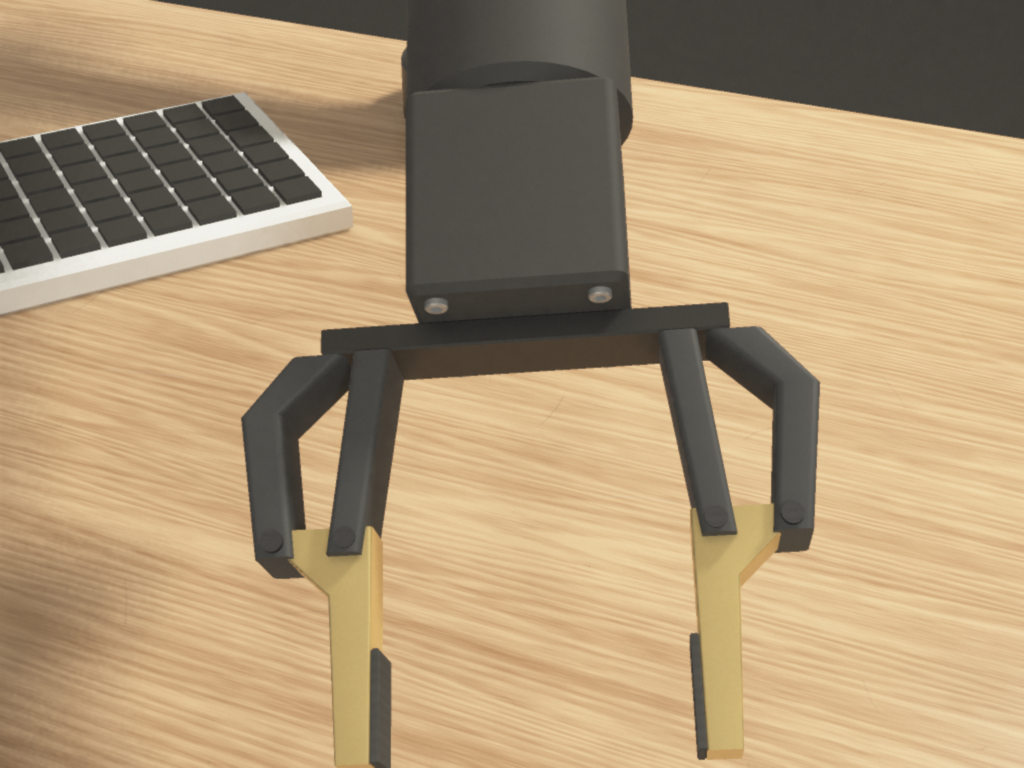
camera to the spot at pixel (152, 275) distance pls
About 60.4 centimeters
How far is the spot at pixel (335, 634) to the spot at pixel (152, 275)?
About 33.9 centimeters
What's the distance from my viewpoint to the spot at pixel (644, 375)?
About 55.1 centimeters
